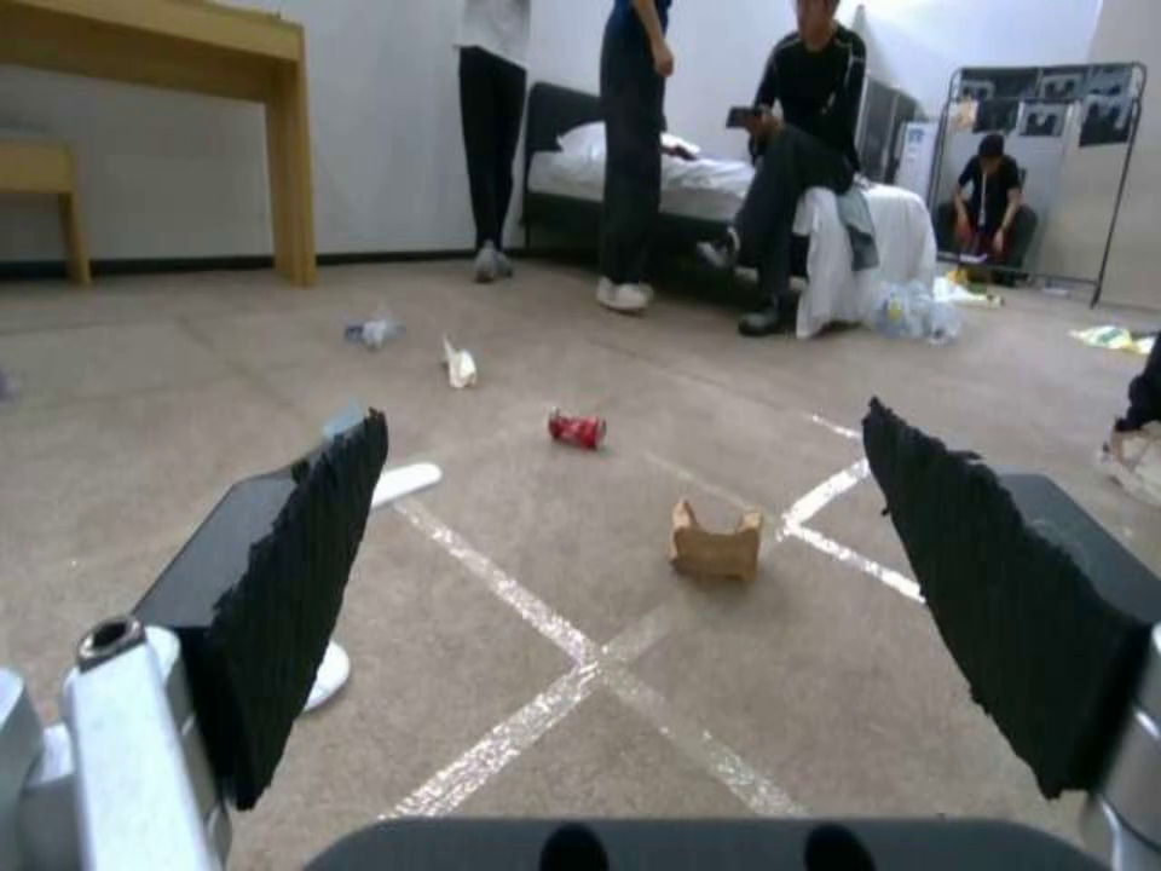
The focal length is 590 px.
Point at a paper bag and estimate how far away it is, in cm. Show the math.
Position in the image: (716, 544)
Opposite edges: (671, 538), (760, 548)
Size in pixels = √((760 − 671)² + (548 − 538)²) = 90 px
True size ≈ 14.0 cm
Distance = focal length × true size / size in pixels = 590 × 14.0 / 90 = 91.8 cm
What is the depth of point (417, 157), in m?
3.223
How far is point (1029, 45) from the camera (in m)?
5.091
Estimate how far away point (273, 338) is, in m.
1.874
